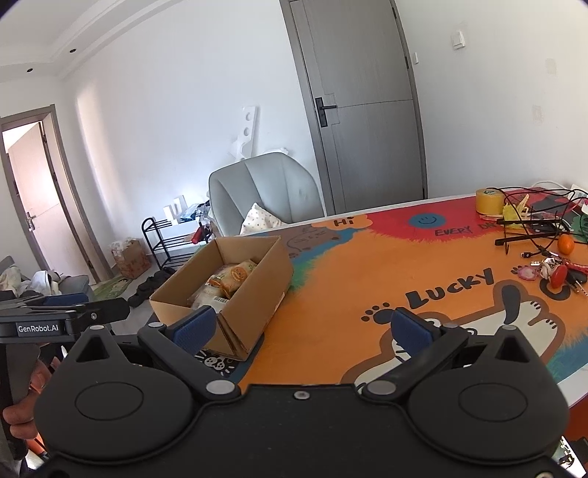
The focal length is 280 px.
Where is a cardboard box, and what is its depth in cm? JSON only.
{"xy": [241, 321], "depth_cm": 35.1}
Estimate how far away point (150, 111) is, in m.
1.895
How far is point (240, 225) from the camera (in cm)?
107.4
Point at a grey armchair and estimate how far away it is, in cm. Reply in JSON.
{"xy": [270, 179], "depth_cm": 117.1}
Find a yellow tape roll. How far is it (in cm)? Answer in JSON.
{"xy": [488, 199], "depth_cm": 56.6}
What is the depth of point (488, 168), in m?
1.091
